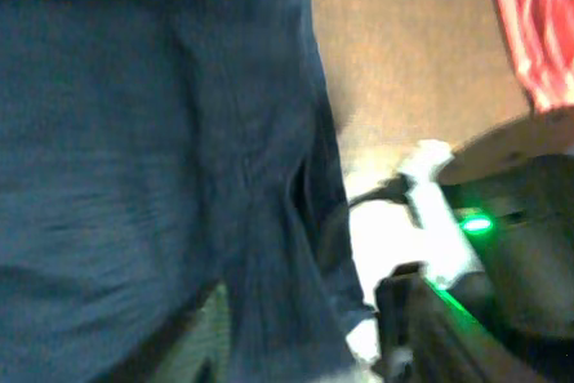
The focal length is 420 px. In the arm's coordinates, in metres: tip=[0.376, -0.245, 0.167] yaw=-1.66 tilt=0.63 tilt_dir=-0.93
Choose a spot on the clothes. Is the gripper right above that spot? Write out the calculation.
Clothes: pixel (75, 151)
Spot straight below the gripper: (176, 192)
Error right in the image: about -0.052 m
Error up in the image: about 0.025 m
Image right, in the arm's axes = (cos(yaw), sin(yaw)) = (cos(-1.66), sin(-1.66)) = (-0.089, -0.996)
Image up, in the arm's axes = (-sin(yaw), cos(yaw)) = (0.996, -0.089)
Move = error right * image right + error up * image up = -0.052 * (-0.089, -0.996) + 0.025 * (0.996, -0.089) = (0.030, 0.050) m
New position = tip + move = (0.376, -0.245) + (0.030, 0.050) = (0.406, -0.195) m
Length of the move = sqrt(0.030^2 + 0.050^2) = 0.058 m
Lined up (within 0.02 m)? 0.058 >= 0.02, so no
